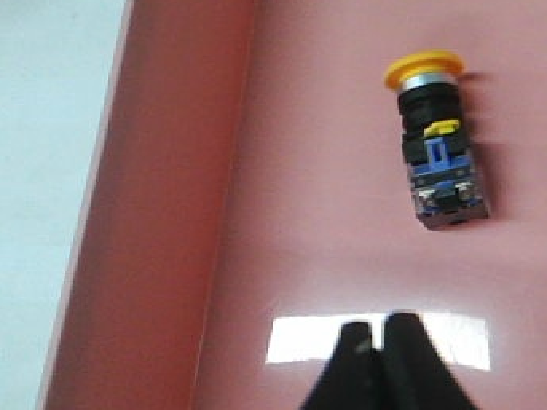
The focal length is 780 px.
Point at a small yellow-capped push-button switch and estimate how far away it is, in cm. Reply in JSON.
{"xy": [436, 147], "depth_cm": 31.7}
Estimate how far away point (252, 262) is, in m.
0.354
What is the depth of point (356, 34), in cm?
37.7
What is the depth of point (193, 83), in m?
0.359
